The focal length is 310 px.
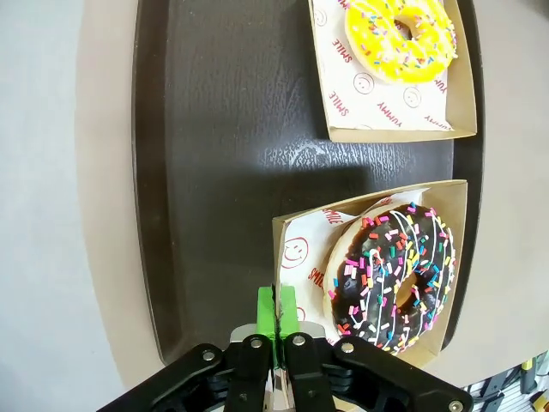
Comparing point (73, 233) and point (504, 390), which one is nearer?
point (73, 233)

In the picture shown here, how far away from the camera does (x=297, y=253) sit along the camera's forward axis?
15.3cm

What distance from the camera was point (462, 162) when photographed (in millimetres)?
241

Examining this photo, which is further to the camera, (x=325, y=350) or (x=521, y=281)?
(x=521, y=281)

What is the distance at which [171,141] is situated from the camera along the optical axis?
23.3cm

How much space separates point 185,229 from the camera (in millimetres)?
249

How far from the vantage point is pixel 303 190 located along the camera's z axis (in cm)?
24.8

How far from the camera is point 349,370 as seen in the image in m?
0.09

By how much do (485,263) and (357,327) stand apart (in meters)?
0.23

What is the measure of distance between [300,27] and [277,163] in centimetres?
11.4

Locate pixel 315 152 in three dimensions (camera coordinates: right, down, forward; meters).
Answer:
(0.033, -0.046, 0.242)

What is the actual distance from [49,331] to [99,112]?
9.71 inches

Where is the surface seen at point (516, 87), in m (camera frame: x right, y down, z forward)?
(0.261, -0.132, 0.241)

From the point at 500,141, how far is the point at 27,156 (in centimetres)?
46.9

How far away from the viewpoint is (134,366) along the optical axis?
0.28 meters

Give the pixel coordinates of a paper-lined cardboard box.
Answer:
(456, 258)

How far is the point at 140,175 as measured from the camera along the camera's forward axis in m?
0.22

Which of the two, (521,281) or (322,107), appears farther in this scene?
(521,281)
